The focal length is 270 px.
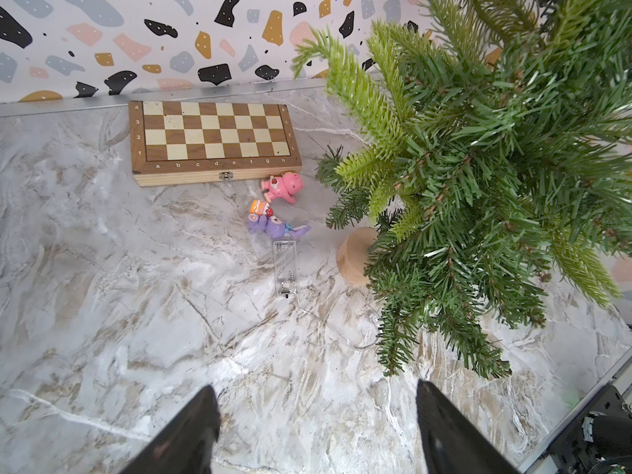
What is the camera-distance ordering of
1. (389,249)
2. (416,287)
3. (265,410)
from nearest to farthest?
(416,287) → (389,249) → (265,410)

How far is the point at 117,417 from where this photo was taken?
0.943 ft

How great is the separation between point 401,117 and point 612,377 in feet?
2.231

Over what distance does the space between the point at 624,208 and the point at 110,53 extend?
0.573 m

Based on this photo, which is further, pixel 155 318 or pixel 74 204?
pixel 74 204

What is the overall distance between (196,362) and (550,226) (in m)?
0.386

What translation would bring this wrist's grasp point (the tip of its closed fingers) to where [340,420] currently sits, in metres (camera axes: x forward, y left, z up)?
(0.247, -0.031, -0.171)

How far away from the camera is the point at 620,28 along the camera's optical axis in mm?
130

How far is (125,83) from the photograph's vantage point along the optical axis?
1.426 ft

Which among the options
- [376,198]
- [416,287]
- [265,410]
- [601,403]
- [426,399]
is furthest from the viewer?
[601,403]

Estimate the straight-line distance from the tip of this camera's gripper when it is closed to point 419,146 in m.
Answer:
0.142

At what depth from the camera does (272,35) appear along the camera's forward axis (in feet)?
1.555

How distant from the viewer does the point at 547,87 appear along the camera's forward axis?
14.5cm

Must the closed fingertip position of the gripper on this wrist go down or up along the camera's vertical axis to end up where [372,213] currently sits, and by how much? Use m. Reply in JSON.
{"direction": "up", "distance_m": 0.066}

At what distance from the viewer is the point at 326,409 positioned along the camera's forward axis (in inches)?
13.44

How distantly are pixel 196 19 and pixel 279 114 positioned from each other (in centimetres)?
16.4

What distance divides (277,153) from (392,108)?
0.937ft

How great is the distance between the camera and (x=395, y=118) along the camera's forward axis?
17.3 cm

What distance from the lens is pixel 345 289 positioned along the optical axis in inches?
16.17

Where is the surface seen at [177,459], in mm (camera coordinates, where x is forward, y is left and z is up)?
(67, 36, -54)

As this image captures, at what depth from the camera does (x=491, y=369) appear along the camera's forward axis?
0.241 meters

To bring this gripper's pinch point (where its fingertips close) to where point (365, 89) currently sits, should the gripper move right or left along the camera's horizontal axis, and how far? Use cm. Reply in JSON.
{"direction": "right", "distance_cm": 2.5}

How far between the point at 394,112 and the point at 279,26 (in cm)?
40.9

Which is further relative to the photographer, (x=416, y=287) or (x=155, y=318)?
(x=155, y=318)

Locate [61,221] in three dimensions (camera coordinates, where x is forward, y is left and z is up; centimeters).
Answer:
(34.6, 32.4, 1.8)

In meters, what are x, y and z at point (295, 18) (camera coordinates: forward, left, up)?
(0.470, 0.034, 0.350)

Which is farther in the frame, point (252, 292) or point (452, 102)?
point (252, 292)
